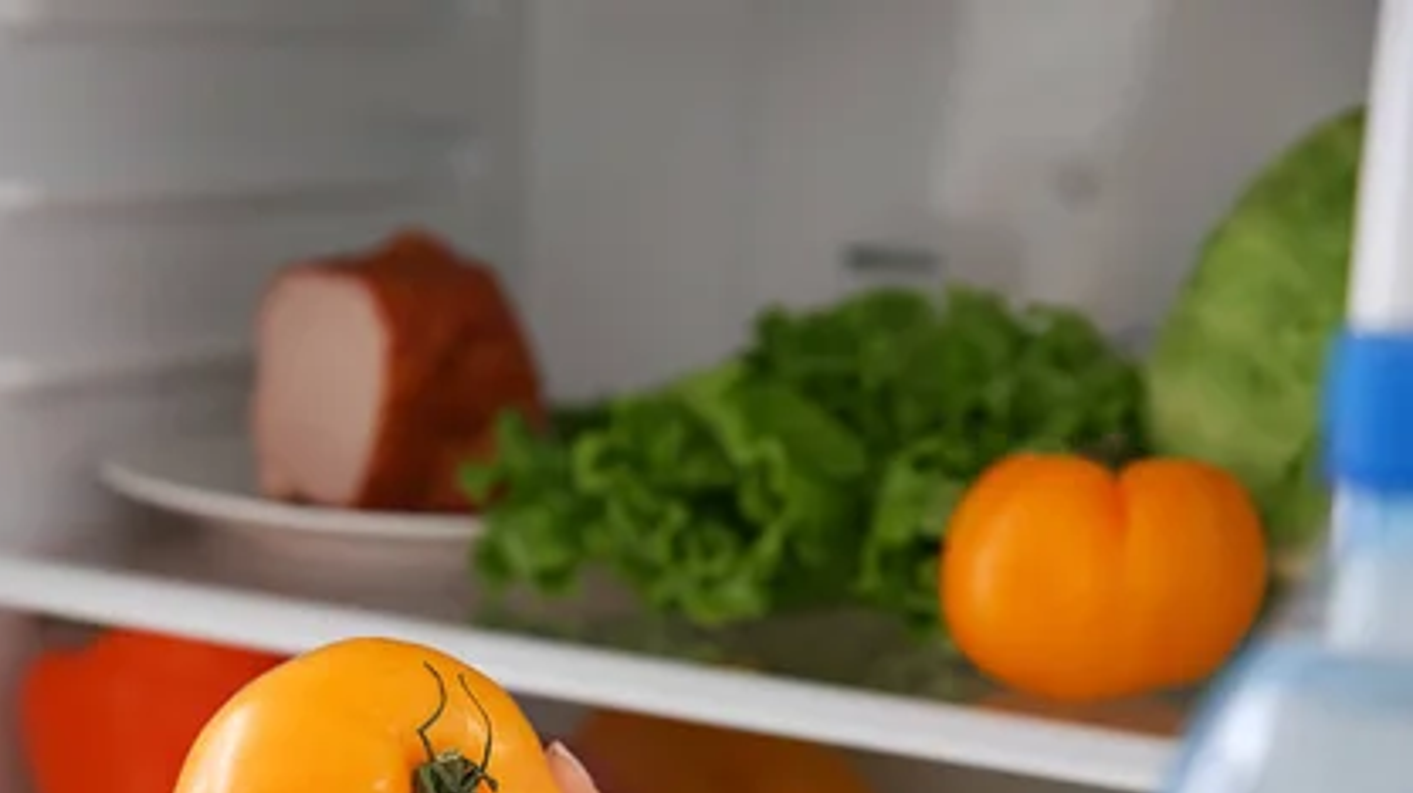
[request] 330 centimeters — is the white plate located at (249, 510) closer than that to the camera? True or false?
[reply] True.
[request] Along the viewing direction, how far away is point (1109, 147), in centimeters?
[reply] Its depth is about 157.4 centimeters.
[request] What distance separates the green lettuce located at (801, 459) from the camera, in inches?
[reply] It's roughly 55.8 inches from the lens.
